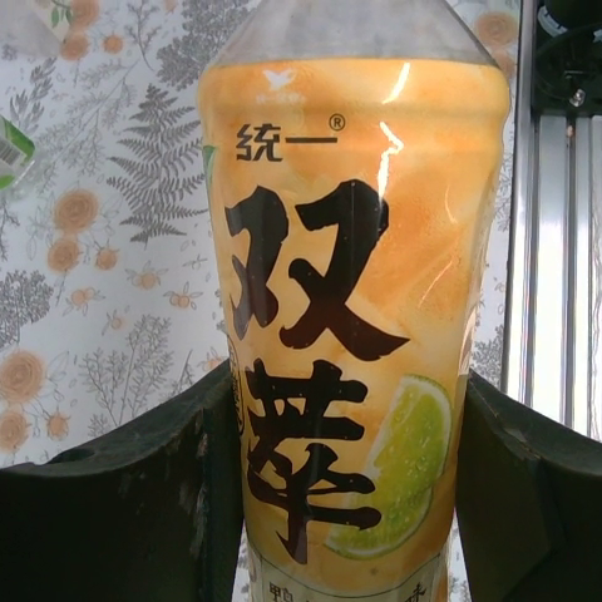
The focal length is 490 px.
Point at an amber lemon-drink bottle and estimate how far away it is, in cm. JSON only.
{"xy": [353, 113], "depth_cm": 7.2}
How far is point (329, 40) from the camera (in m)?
0.074
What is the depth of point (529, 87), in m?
0.427
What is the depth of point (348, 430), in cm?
9.2
